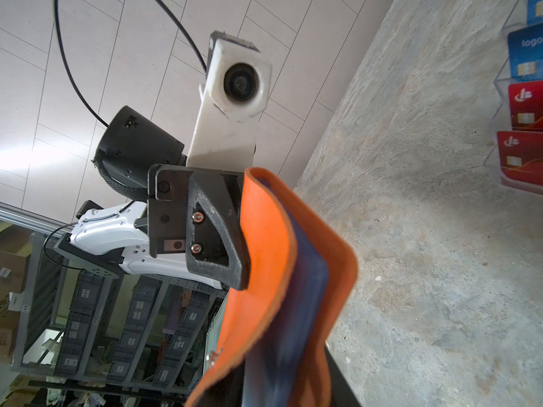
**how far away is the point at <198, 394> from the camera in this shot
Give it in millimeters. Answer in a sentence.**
The estimated depth of the point at <198, 394> from the camera is 58 millimeters.

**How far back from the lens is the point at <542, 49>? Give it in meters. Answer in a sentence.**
The point at <542, 49> sits 0.167 meters from the camera.

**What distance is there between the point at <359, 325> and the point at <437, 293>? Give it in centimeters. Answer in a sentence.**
A string stretched from the point at <359, 325> to the point at <437, 293> would measure 11.0 centimeters.

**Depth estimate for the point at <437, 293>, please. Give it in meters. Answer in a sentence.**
Looking through the camera, the point at <437, 293> is about 0.231 meters away.

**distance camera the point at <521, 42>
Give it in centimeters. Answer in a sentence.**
The distance from the camera to the point at <521, 42> is 17.6 centimeters.

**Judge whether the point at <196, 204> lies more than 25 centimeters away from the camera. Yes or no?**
no

